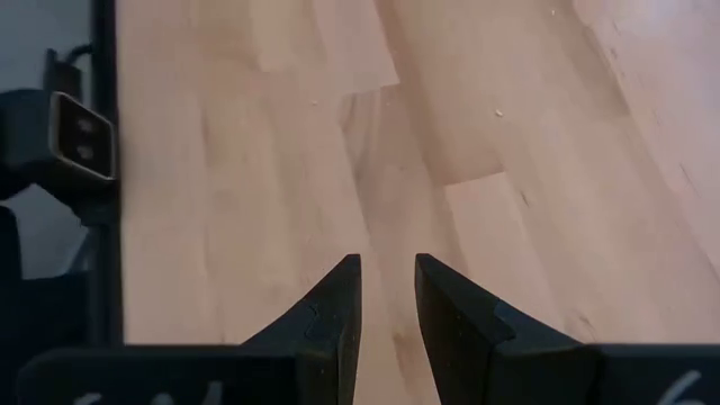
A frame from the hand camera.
[request] What's the camera depth reading for the spot at pixel column 398, row 117, in inches? Leave out the unit.
[reply] 10
[request] What distance is the spot at pixel column 51, row 160 from the camera at, in inches? Leave out the unit.
[reply] 7
[request] how far between the spot at pixel column 271, row 315 and the spot at pixel column 132, row 119
(in inches) Leave out the unit.
[reply] 7
[request] Can you tell how far the spot at pixel column 132, row 119 is from the camera, in inches? Leave out the unit.
[reply] 10
